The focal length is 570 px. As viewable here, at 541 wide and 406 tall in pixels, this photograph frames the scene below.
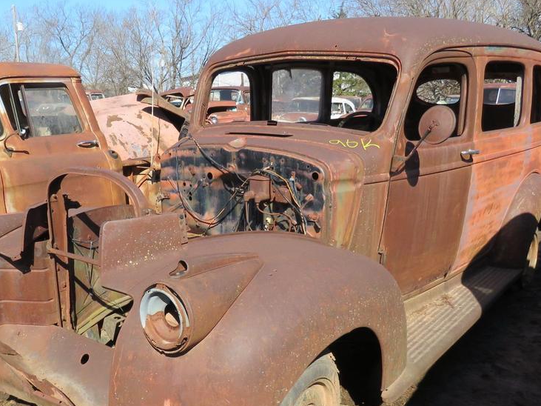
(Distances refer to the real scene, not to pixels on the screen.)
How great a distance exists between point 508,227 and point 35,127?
4.22 metres

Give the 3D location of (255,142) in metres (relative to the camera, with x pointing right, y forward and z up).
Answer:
(-0.09, 3.22, 0.34)

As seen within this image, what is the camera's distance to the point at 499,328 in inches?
176

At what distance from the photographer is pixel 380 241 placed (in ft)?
10.7

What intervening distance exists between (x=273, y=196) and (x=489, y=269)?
7.83 ft

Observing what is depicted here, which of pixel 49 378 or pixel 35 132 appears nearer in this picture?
pixel 49 378

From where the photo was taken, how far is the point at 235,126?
364 cm

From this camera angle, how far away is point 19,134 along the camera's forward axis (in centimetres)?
501

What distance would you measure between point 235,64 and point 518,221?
2.58m

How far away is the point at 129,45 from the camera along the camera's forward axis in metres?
22.5

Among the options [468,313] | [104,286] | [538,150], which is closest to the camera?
[104,286]

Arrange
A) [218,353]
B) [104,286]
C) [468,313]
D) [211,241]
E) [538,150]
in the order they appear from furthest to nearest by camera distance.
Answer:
[538,150] → [468,313] → [211,241] → [104,286] → [218,353]

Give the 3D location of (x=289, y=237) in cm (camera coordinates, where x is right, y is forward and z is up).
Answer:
(9, 275, -17)

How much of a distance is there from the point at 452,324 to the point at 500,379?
537mm

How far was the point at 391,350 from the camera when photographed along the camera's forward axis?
2674mm

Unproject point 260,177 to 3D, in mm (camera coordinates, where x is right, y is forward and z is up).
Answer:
(-55, 3066, 134)

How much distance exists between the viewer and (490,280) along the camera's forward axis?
14.2 feet

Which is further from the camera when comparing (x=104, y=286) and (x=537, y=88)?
(x=537, y=88)

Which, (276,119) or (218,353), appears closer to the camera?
(218,353)

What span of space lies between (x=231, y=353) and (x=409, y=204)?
1.81m

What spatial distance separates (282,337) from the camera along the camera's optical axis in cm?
205

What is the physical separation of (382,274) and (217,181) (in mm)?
1122

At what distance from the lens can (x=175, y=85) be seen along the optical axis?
18454 mm
